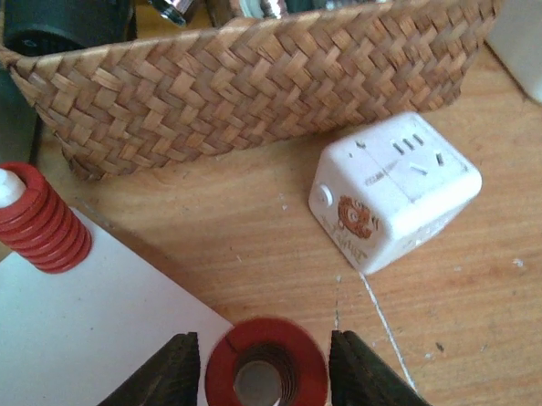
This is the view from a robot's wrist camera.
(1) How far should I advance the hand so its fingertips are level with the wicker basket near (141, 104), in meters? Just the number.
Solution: 0.114
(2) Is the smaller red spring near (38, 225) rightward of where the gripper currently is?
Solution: No
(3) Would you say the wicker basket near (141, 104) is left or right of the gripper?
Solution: left
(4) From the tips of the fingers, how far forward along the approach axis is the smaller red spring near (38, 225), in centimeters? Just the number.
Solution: 5.6
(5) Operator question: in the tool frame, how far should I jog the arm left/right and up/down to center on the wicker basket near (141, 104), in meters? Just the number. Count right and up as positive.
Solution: [-0.062, 0.049]
